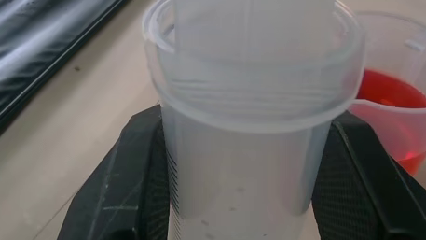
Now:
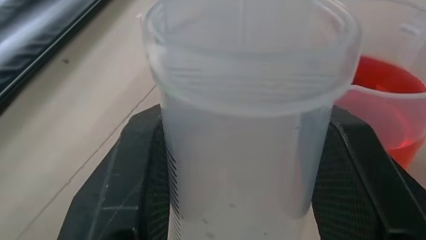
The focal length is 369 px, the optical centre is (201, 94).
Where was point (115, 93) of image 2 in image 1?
[126, 101]
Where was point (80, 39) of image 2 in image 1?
[92, 47]
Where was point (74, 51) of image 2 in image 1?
[85, 59]
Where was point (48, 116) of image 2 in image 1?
[61, 122]
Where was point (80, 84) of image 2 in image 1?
[92, 91]
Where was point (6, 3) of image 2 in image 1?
[19, 10]
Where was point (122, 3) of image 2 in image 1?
[132, 12]
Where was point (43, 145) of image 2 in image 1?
[56, 150]
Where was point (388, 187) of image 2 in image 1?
on the gripper
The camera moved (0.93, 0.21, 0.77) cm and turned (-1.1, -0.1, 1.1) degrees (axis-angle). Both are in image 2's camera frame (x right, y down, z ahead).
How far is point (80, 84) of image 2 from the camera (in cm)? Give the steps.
Same point in image 1: (92, 91)
Lens distortion: small
With the camera's turn undone = (92, 91) rotated by (1.1, 0.1, -1.1) degrees = (93, 86)
Parallax in x = 93 - 80 = 13 px
Pixels from centre = 93 - 201 = -108 px
Depth = (focal length * move right - pixels from centre * move ahead) / parallax = (369 * 0.93 - (-108) * 0.77) / 13 = (343.17 - (-83.16)) / 13 = 426.33 / 13 = 32.8 cm
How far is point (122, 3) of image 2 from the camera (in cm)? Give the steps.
Same point in image 1: (132, 12)
Lens distortion: small
With the camera's turn undone = (132, 12) rotated by (1.1, 0.1, -1.1) degrees = (131, 6)
Parallax in x = 131 - 122 = 9 px, too small to triangulate
Estimated depth: about 42.5 cm
